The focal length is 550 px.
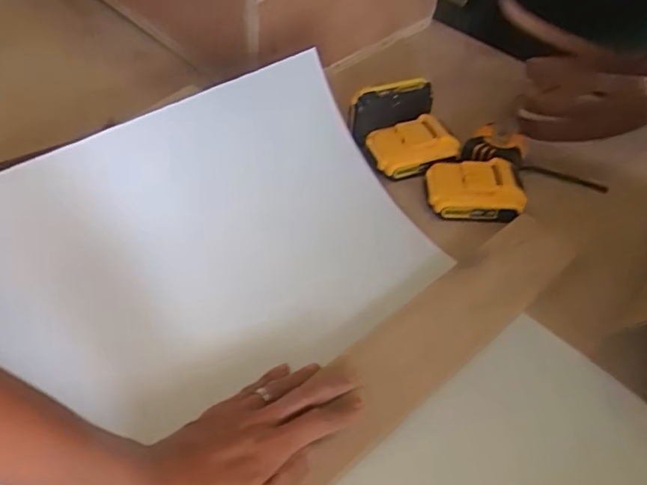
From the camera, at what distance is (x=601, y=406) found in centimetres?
50.3

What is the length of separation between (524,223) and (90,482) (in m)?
0.504

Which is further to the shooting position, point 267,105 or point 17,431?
point 267,105

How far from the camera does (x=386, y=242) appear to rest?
62.1 centimetres

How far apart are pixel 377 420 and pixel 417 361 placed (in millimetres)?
70

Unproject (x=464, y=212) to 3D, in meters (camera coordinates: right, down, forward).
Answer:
(0.165, -0.035, 0.643)

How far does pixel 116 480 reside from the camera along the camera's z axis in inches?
14.08

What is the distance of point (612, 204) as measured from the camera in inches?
26.48

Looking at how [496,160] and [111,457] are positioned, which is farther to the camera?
[496,160]

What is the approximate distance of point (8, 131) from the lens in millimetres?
764

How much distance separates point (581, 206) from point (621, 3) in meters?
0.579

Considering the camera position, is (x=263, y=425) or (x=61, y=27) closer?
(x=263, y=425)

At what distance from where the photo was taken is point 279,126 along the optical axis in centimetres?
60.0

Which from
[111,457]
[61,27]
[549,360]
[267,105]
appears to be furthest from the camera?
[61,27]

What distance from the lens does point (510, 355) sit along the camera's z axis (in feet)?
1.740

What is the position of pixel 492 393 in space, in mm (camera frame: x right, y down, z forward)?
(158, 141, 514)

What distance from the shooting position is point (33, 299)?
1.646 ft

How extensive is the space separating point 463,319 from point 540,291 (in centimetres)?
9.4

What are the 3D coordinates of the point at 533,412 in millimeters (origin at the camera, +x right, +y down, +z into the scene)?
(194, 156, 507)

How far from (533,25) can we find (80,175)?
24.47 inches

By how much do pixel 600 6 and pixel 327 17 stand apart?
0.585 m

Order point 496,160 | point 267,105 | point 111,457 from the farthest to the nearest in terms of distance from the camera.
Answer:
point 496,160 → point 267,105 → point 111,457

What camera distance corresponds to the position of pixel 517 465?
49.2 cm
